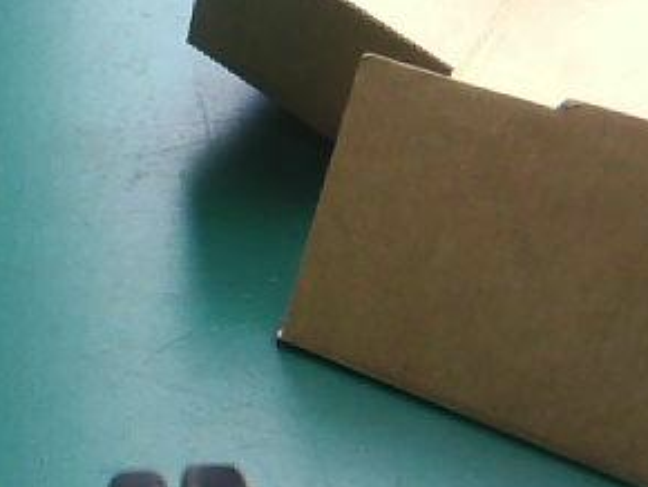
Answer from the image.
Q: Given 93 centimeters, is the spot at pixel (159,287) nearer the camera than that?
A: yes
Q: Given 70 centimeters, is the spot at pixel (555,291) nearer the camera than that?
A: yes
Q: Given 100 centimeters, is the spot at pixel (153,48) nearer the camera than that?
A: yes
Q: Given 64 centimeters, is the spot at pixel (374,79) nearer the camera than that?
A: yes
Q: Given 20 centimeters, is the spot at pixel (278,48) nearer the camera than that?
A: no
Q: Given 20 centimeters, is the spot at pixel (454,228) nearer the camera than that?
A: no
